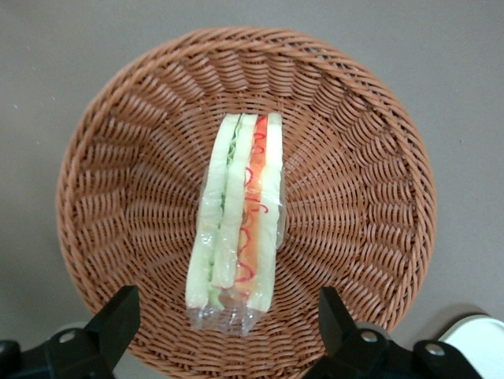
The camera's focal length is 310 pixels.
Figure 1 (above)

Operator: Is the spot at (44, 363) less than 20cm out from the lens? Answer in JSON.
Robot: {"estimate": true}
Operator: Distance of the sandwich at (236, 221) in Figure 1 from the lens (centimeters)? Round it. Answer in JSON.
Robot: {"estimate_cm": 18}
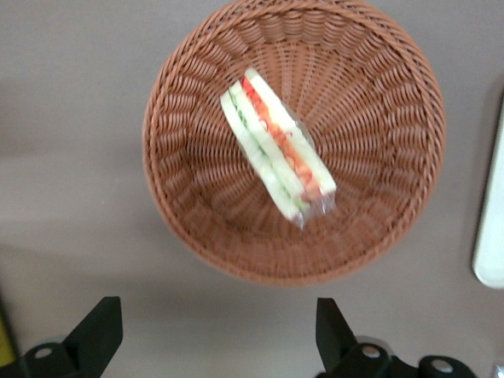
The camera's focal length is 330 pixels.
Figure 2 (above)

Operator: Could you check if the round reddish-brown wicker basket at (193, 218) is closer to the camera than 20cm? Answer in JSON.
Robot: {"estimate": false}
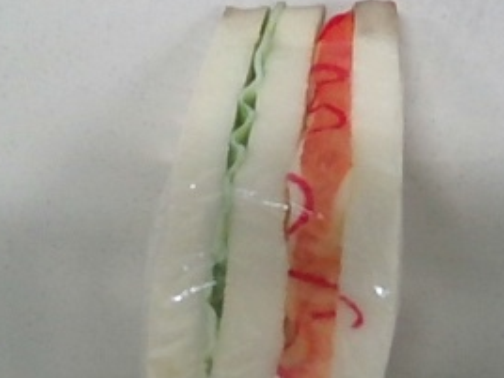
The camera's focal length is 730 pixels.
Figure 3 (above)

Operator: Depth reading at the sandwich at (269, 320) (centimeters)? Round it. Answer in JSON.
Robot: {"estimate_cm": 14}
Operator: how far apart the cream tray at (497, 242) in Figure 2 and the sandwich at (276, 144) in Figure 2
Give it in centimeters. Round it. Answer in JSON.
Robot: {"estimate_cm": 33}
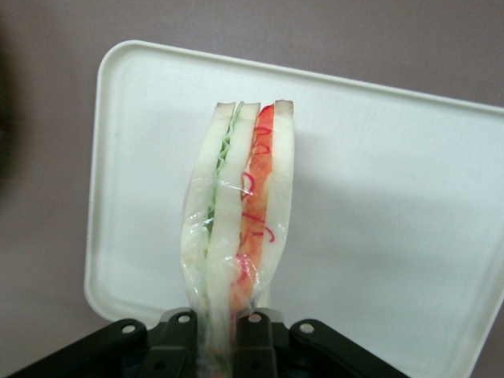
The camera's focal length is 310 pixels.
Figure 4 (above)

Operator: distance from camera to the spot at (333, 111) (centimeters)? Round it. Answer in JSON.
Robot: {"estimate_cm": 26}
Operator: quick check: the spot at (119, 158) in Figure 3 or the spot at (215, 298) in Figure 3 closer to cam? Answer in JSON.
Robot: {"estimate": "spot at (215, 298) in Figure 3"}
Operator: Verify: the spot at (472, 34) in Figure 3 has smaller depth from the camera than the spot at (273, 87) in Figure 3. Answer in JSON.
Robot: {"estimate": false}
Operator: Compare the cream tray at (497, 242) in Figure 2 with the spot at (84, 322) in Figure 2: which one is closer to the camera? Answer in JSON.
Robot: {"estimate": "spot at (84, 322) in Figure 2"}
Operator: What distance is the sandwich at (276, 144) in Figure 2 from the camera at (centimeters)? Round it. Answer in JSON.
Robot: {"estimate_cm": 28}
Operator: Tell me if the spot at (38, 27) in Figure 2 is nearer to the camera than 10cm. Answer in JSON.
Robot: {"estimate": false}
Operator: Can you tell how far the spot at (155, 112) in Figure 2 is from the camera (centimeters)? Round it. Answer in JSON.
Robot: {"estimate_cm": 31}
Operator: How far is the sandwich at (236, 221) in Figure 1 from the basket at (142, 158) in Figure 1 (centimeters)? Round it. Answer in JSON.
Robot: {"estimate_cm": 13}
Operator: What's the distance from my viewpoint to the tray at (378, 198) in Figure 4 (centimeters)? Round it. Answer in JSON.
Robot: {"estimate_cm": 27}
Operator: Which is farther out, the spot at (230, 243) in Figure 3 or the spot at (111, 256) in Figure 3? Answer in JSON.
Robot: {"estimate": "spot at (111, 256) in Figure 3"}
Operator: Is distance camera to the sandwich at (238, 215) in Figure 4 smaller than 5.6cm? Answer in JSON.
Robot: {"estimate": false}
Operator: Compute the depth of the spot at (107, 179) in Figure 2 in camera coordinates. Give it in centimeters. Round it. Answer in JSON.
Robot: {"estimate_cm": 39}
